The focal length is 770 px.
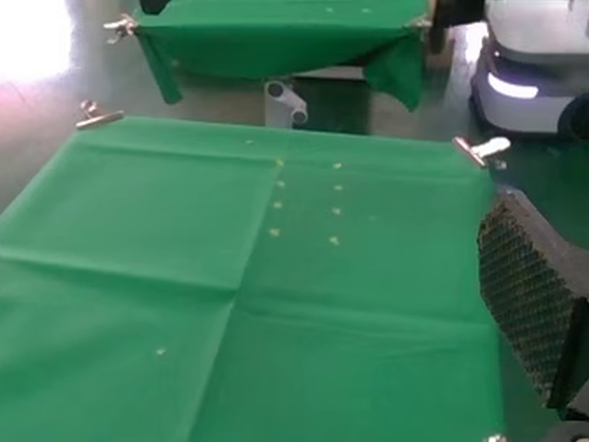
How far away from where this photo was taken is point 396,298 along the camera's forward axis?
85.9cm

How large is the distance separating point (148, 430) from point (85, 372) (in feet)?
0.31

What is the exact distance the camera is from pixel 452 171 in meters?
1.08

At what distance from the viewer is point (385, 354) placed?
0.79 metres

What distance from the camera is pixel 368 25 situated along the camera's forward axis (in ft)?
5.12

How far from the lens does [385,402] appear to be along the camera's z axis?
29.02 inches

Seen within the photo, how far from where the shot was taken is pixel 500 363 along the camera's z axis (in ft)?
2.58

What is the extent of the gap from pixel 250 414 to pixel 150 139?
0.51m

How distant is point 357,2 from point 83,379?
1.17 metres

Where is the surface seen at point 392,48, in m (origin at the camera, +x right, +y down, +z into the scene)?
(0.197, -0.355, 1.594)

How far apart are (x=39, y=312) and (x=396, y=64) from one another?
3.420 ft

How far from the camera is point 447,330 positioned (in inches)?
32.21

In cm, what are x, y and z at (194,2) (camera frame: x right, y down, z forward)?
(-22.1, -47.9, 164.5)

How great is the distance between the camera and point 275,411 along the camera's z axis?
718 mm

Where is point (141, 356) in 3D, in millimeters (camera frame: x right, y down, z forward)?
(-153, 134, 755)

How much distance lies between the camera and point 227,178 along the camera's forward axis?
1.02m
